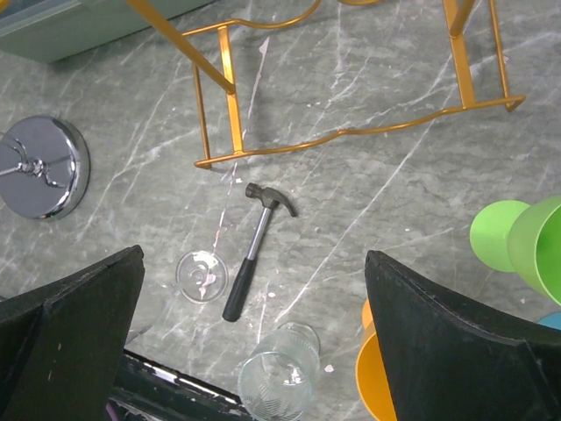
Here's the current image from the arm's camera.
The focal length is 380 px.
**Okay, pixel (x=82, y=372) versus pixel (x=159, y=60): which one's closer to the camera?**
It looks like pixel (x=82, y=372) is nearer.

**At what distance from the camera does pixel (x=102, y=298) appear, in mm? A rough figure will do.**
Depth: 111 mm.

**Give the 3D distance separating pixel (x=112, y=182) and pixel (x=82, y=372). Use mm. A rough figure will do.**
Roughly 444 mm.

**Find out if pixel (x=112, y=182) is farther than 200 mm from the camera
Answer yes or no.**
Yes.

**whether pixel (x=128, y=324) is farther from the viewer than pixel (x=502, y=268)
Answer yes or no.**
No.

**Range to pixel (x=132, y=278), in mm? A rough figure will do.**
That's 135 mm.

